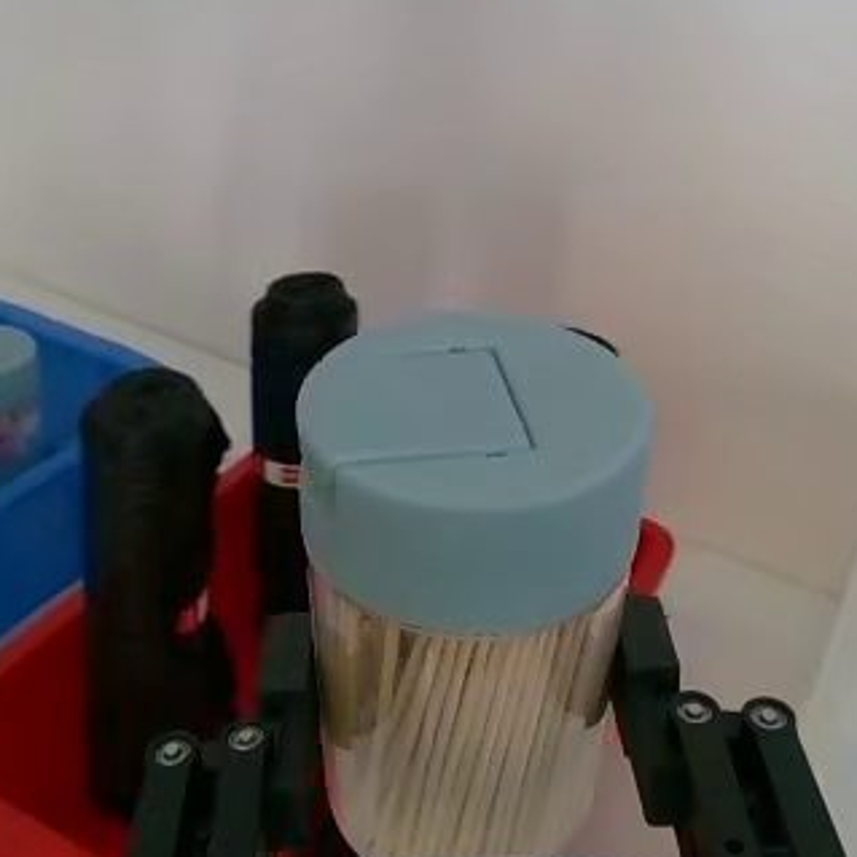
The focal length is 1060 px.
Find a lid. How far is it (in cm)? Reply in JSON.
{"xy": [476, 447], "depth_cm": 13.3}
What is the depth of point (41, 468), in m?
0.431
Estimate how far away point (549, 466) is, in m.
0.131
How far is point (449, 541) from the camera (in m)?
0.124
